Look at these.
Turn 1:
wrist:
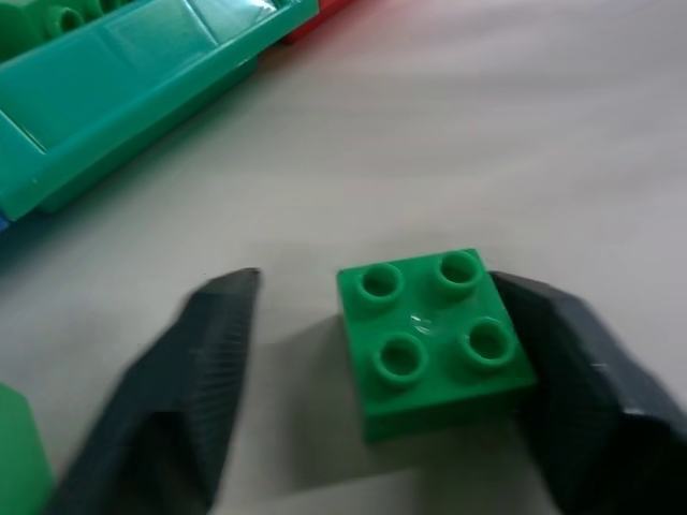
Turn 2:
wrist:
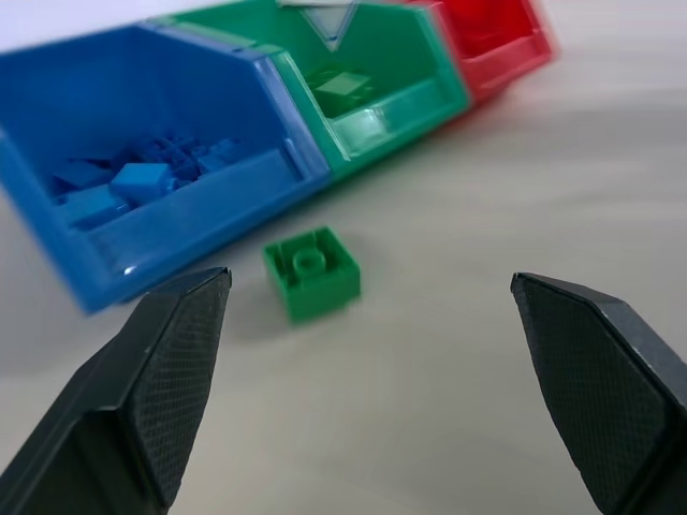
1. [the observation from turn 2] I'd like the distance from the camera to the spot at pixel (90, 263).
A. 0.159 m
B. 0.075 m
A
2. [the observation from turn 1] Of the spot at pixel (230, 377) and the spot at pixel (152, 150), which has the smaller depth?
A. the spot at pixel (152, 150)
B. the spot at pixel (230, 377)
B
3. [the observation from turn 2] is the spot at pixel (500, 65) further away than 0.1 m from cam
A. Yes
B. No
A
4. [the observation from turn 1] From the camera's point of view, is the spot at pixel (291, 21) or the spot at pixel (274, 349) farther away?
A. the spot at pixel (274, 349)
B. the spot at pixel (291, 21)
B
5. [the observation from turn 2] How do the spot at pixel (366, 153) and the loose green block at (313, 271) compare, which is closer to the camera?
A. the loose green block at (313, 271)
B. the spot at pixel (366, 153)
A
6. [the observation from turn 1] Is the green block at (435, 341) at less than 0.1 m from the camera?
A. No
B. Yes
B
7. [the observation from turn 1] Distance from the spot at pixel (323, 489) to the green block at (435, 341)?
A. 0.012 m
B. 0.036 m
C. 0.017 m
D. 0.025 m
B
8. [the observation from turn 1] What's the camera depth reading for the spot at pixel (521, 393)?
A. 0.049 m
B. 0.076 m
B
